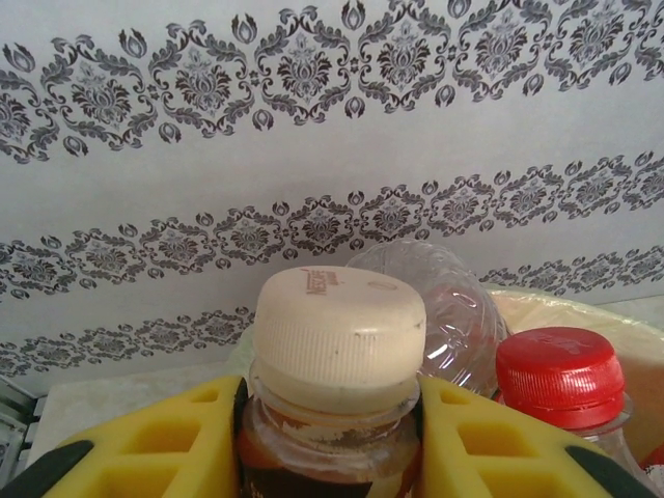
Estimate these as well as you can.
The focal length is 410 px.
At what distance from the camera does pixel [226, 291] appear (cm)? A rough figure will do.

39

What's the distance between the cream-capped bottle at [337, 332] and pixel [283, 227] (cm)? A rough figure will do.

27

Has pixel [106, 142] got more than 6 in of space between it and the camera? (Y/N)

Y.

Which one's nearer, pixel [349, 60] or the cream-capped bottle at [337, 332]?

cream-capped bottle at [337, 332]

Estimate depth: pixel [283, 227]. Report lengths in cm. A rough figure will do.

34

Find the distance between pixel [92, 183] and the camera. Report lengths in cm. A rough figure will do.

28

